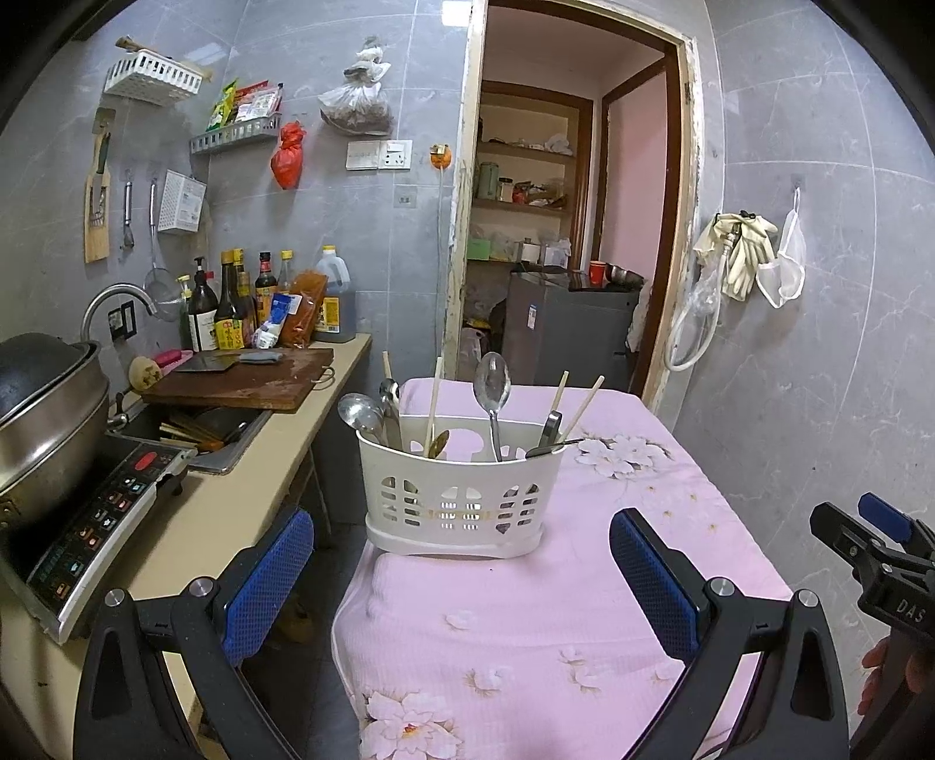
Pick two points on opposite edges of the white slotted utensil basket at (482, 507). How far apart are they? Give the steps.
Real size: about 17.2 cm
Edge pixels: (364, 483), (552, 490)
Size in the image = sqrt((552 - 364)^2 + (490 - 483)^2) = 188 px
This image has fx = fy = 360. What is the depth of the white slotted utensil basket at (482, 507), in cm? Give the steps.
Depth = focal length * real size / size in the image = 360 * 17.2 / 188 = 32.9 cm
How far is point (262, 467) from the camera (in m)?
0.416
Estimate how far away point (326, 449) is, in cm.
111.4
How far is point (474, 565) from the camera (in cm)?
33.3
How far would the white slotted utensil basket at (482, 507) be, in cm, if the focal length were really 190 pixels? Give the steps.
Depth = focal length * real size / size in the image = 190 * 17.2 / 188 = 17.4 cm
